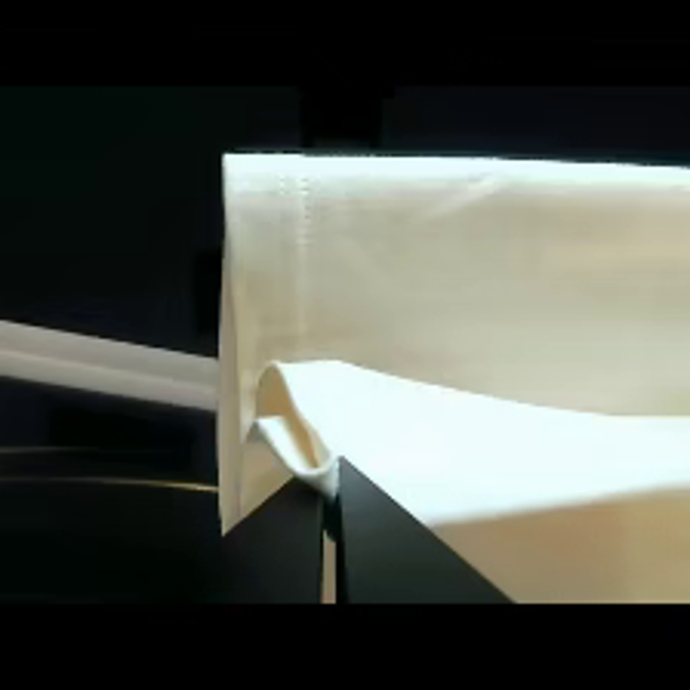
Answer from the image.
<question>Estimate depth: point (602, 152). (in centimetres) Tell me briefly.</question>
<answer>The distance from the camera to point (602, 152) is 19.7 cm.</answer>
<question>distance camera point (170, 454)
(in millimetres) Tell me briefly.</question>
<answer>The camera is separated from point (170, 454) by 232 mm.</answer>
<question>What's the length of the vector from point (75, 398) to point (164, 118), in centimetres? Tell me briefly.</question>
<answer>The distance of point (75, 398) from point (164, 118) is about 8.9 cm.</answer>
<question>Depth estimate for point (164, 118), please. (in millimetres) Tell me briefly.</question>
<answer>The range from the camera to point (164, 118) is 203 mm.</answer>
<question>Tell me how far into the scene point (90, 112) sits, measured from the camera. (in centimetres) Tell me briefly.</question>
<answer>Point (90, 112) lies at roughly 20.4 cm from the camera.</answer>
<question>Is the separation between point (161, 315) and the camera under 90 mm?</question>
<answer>No</answer>
